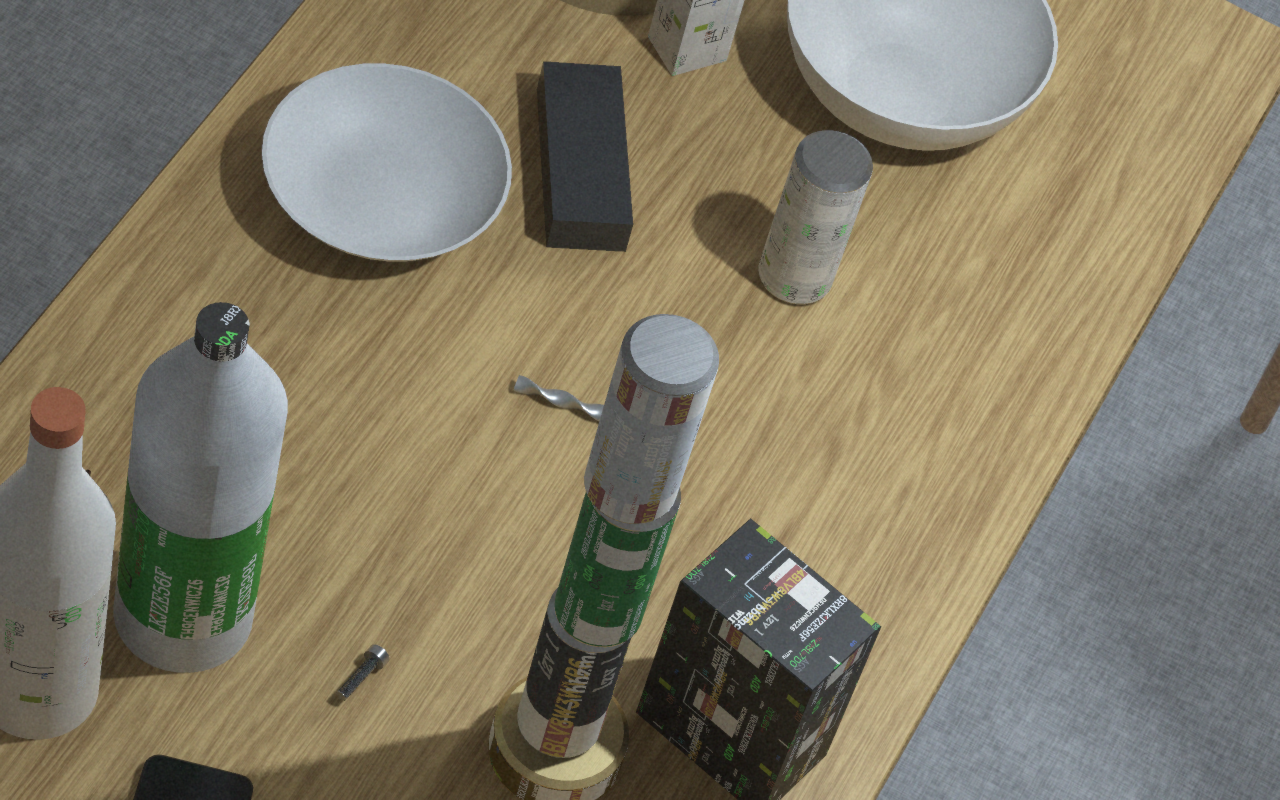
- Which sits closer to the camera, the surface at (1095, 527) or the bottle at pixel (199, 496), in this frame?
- The bottle at pixel (199, 496)
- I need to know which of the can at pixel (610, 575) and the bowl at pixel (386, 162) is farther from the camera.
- The bowl
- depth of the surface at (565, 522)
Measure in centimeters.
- ~241 cm
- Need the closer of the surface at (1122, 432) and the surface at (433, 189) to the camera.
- The surface at (433, 189)
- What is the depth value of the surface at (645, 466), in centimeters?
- ~200 cm
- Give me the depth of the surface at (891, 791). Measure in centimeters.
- ~321 cm
